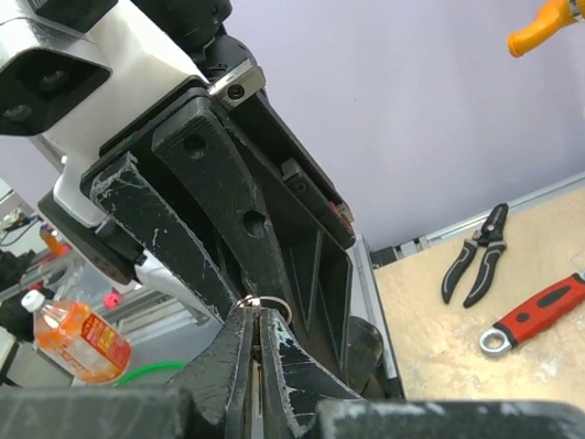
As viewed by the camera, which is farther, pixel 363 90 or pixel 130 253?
pixel 363 90

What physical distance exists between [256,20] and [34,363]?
2665 mm

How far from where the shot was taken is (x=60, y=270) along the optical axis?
1.338m

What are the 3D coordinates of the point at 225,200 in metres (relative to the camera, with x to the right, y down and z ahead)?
(-0.023, -0.006, 0.160)

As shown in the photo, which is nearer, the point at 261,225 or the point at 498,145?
the point at 261,225

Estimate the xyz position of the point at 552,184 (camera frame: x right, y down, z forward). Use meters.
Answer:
(0.382, -0.050, 0.726)

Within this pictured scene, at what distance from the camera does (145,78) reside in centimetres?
15.9

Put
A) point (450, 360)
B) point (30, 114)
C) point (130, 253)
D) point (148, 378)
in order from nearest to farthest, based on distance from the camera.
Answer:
point (30, 114)
point (130, 253)
point (450, 360)
point (148, 378)

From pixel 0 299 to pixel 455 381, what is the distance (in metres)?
1.425

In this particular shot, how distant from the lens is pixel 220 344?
0.104 m

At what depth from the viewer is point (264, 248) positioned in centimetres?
16.2

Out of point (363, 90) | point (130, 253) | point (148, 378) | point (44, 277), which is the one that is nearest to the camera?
point (130, 253)

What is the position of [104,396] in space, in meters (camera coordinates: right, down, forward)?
(-0.013, 0.012, 0.032)

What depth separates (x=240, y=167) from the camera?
0.517 ft

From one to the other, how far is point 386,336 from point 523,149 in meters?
0.333

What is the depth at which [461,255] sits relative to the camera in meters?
0.647

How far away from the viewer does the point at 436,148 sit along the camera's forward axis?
69.0 centimetres

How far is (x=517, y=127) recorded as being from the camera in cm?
67.6

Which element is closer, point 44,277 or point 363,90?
point 363,90

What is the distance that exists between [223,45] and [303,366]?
0.186 metres

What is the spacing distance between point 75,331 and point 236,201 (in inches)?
26.65

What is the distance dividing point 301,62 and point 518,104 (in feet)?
0.970

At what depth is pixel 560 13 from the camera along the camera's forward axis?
39.4cm
